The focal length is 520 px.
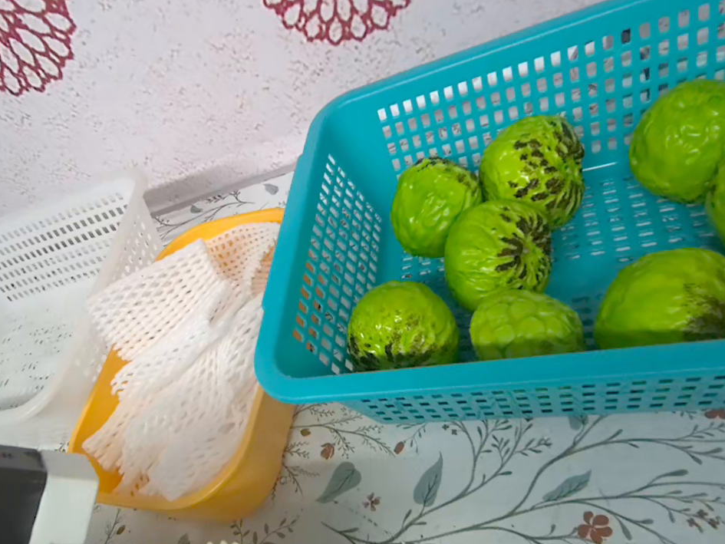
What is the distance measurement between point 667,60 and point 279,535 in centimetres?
39.5

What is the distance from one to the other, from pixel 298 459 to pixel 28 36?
516 mm

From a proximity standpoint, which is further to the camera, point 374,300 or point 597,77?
point 597,77

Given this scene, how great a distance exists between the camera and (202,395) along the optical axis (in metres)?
0.338

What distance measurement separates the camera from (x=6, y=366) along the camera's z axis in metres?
0.566

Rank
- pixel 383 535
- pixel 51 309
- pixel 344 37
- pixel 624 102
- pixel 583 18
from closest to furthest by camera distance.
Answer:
1. pixel 383 535
2. pixel 583 18
3. pixel 624 102
4. pixel 344 37
5. pixel 51 309

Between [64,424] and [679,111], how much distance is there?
0.479 m

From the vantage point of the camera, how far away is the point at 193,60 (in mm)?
568

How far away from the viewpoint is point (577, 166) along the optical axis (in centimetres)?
37.8

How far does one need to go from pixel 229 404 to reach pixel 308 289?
0.089 metres

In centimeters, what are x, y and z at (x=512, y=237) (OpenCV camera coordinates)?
(9.1, -1.8, 33.4)

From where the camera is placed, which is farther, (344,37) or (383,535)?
(344,37)

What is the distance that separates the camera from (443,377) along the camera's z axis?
0.789ft

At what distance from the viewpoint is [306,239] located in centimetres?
35.7

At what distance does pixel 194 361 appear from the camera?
1.121ft

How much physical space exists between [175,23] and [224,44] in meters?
0.053

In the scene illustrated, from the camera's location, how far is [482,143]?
0.433 metres

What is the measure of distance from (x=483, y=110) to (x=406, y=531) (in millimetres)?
291

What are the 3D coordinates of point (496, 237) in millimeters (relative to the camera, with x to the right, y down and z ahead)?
(81, -18, 333)

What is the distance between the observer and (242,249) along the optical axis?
428 millimetres

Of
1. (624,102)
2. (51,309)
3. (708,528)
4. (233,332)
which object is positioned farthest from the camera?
(51,309)

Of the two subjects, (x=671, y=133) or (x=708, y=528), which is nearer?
(x=708, y=528)

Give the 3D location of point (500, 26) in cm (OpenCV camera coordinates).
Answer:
(13.2, -22.2, 54.8)
